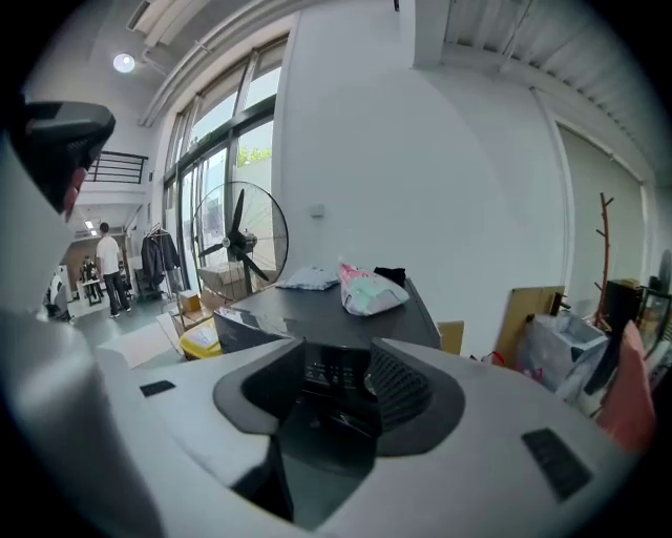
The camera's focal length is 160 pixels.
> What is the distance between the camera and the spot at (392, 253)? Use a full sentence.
The camera sees the spot at (392, 253) at a depth of 38.4 inches.
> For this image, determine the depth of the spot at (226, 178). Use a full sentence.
The distance between the camera and the spot at (226, 178) comes out to 64.7 inches.
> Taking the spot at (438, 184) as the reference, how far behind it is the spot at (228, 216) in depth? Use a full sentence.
The range offset of the spot at (228, 216) beyond the spot at (438, 184) is 37.1 inches.
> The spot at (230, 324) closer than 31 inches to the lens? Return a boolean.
true
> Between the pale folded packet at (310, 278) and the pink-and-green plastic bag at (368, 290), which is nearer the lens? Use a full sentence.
Of the pink-and-green plastic bag at (368, 290) and the pale folded packet at (310, 278), nearest the camera position is the pink-and-green plastic bag.
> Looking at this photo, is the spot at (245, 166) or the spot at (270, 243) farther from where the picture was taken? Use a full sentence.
Of the spot at (245, 166) and the spot at (270, 243), the more remote from the camera is the spot at (245, 166).
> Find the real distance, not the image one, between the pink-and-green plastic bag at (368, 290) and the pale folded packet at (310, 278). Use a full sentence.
A string stretched from the pink-and-green plastic bag at (368, 290) to the pale folded packet at (310, 278) would measure 13.7 inches.
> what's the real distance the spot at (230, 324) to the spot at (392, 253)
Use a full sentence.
As the crow flies, the spot at (230, 324) to the spot at (392, 253) is 35.9 inches.
